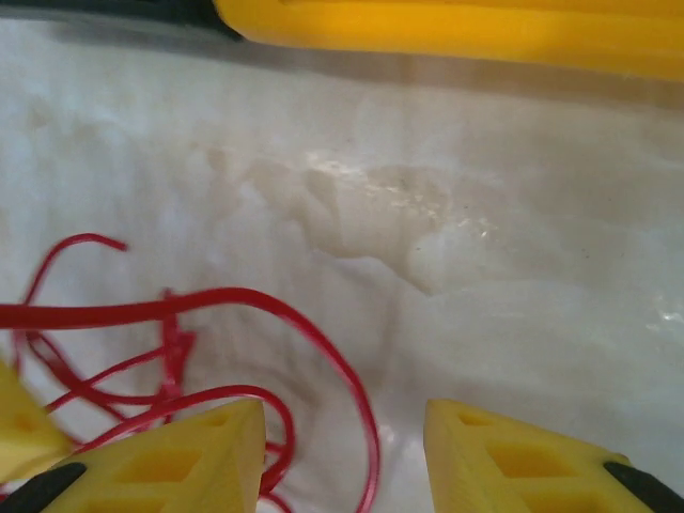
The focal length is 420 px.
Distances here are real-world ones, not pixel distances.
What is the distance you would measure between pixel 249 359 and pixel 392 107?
0.269 ft

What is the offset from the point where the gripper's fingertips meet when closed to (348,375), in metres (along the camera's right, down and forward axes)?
(0.001, -0.005, 0.019)

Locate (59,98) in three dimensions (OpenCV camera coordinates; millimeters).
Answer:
(-108, -62, 159)

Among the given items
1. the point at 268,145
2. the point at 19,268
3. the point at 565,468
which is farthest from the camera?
the point at 19,268

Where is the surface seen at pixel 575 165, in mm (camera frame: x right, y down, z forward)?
(48, -20, 86)

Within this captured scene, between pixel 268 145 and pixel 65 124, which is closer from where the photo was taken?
pixel 268 145

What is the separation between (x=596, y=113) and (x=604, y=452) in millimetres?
63

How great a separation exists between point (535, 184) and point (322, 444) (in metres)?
0.087

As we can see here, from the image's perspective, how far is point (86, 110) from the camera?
152 millimetres

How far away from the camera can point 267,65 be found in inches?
4.61

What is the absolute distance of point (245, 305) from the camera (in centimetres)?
12.6

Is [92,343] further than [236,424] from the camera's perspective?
Yes

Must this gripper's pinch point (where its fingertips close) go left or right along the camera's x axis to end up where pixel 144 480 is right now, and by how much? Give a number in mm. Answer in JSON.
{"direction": "left", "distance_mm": 33}

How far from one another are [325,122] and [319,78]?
12 millimetres

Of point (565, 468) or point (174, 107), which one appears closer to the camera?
point (565, 468)

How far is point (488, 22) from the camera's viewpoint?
0.203ft

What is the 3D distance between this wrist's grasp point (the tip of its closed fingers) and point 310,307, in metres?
0.033

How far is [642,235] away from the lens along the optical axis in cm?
8.2

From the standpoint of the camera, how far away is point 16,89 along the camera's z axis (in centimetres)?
17.1

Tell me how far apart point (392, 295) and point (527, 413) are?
0.040m

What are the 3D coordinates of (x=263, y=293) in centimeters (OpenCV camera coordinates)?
(-2.3, 0.9, 12.3)

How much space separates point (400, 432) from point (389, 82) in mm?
87

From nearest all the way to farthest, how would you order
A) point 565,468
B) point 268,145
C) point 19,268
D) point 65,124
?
point 565,468 < point 268,145 < point 65,124 < point 19,268

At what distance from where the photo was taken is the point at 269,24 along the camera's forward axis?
78 millimetres

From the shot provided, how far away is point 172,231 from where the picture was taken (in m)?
0.137

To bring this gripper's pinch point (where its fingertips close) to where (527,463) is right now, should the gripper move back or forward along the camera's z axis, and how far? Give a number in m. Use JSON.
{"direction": "back", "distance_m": 0.022}

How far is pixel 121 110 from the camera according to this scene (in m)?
0.144
